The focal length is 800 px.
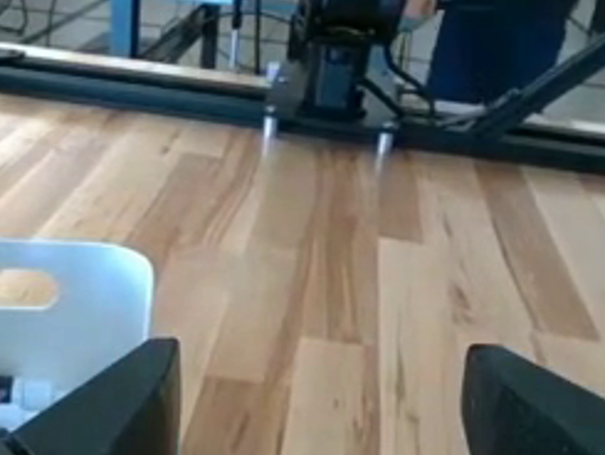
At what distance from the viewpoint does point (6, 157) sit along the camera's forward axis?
637 millimetres

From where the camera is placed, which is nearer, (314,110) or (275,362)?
(275,362)

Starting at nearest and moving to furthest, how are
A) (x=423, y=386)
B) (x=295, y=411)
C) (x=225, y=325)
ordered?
1. (x=295, y=411)
2. (x=423, y=386)
3. (x=225, y=325)

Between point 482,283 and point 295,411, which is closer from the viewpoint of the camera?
point 295,411

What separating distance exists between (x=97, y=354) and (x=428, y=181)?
0.420 meters

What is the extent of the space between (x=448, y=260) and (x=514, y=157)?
0.828 feet

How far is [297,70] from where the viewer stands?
78.8 cm

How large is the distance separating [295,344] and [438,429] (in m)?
0.094

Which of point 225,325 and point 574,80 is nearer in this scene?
point 225,325

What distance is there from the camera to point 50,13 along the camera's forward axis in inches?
139.83

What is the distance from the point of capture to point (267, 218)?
23.09 inches

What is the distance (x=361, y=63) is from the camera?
0.746 metres

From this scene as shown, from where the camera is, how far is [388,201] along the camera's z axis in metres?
0.644

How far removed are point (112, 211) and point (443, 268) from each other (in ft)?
0.773

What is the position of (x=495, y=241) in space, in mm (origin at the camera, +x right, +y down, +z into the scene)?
(143, 10, 602)

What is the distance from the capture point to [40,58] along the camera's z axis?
0.840 m

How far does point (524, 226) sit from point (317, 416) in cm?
31.3

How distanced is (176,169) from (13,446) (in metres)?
0.596

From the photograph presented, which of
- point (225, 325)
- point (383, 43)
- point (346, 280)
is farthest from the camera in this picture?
point (383, 43)

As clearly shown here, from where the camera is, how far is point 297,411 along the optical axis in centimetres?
38.6

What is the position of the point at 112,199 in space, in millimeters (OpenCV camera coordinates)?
(-141, -21, 586)

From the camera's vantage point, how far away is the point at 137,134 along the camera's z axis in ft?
2.375

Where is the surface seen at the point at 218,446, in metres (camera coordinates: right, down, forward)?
(-0.038, 0.098, 0.356)
